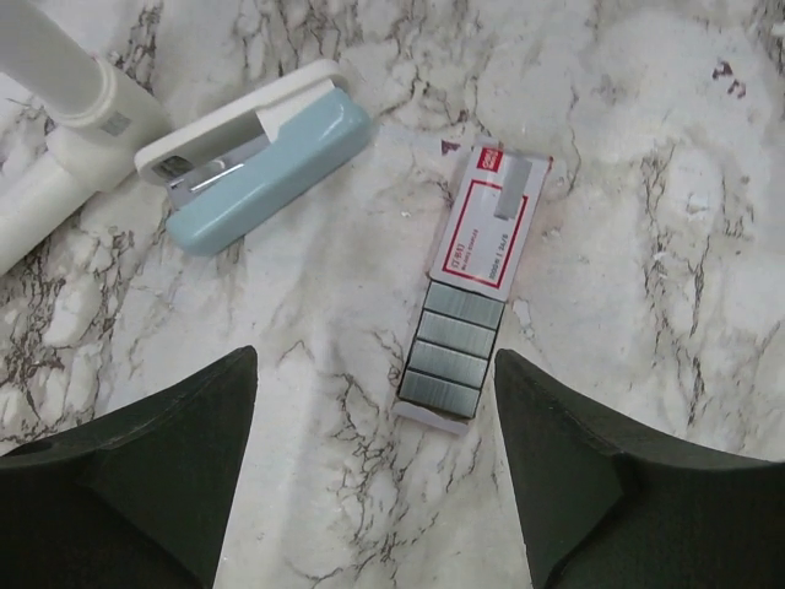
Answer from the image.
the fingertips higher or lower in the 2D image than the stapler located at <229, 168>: lower
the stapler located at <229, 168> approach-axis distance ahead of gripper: 10.3 centimetres
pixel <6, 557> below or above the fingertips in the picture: below
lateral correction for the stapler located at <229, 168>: left
